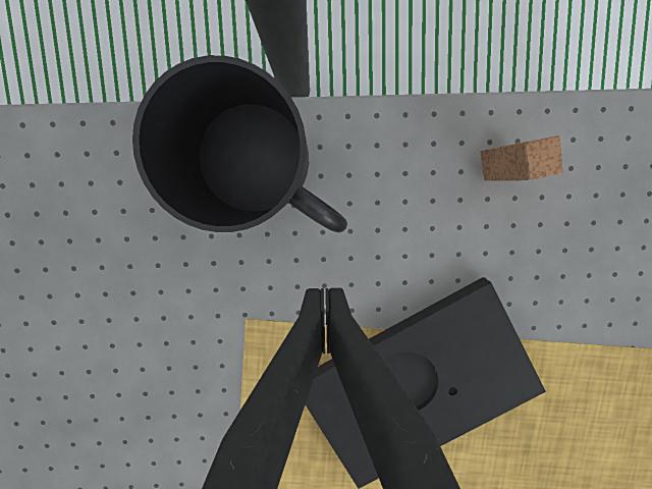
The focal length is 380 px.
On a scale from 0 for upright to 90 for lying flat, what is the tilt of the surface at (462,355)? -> 90 deg
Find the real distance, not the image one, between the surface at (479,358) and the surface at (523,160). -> 152 millimetres
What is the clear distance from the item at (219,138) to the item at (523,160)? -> 110 millimetres
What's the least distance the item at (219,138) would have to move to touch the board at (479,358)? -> 99 millimetres
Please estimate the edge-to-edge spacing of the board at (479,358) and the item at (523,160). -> 74 millimetres
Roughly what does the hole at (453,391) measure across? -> 7 millimetres
